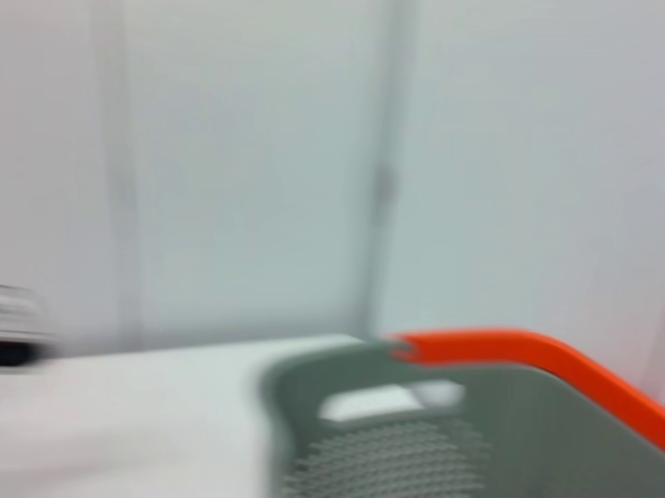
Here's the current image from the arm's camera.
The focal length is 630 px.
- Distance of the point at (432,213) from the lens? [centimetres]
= 77.1
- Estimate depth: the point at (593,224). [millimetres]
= 847
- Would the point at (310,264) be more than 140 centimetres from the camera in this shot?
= no
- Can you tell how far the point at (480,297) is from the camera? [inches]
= 33.3
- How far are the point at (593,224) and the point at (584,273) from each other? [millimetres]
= 74
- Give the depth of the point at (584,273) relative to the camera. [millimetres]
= 880
